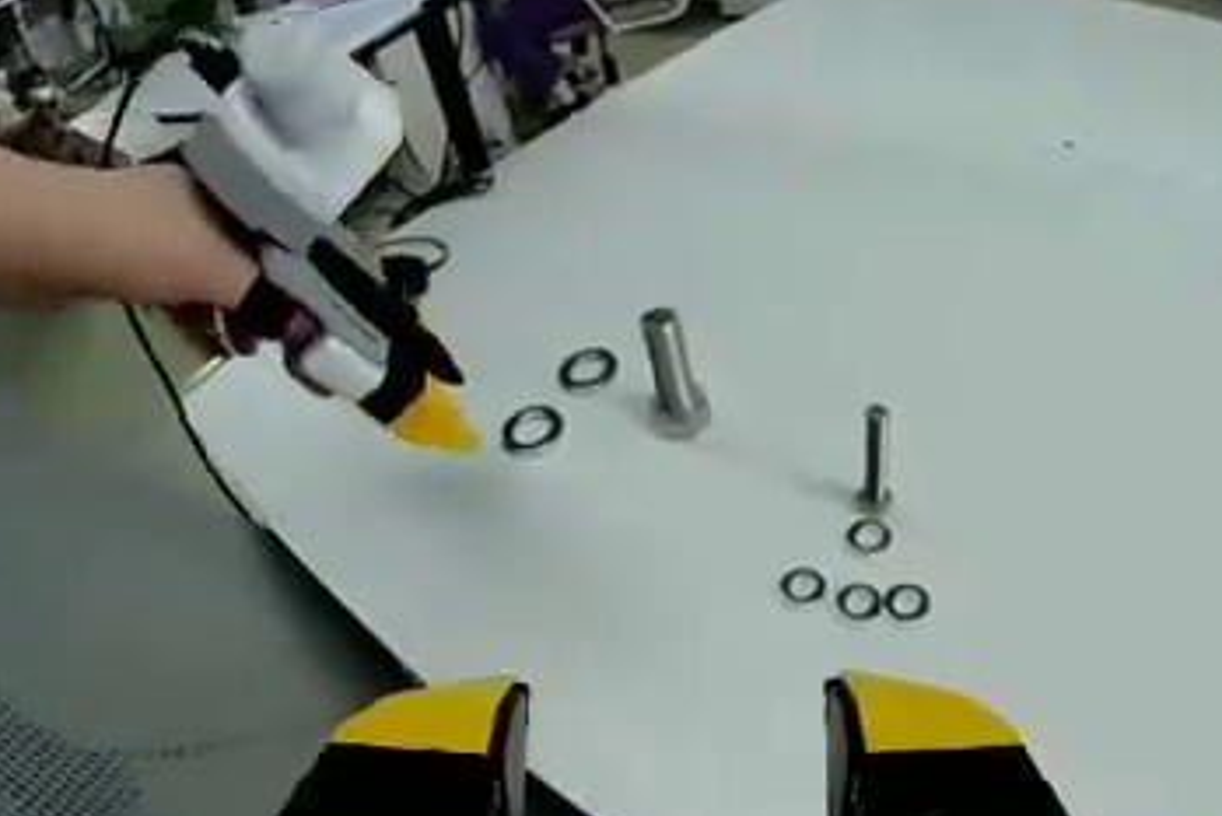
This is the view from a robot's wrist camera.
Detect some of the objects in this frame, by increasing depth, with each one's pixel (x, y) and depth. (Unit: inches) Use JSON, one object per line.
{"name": "metal bolt", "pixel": [873, 495], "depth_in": 12.2}
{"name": "metal bolt", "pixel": [681, 408], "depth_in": 14.5}

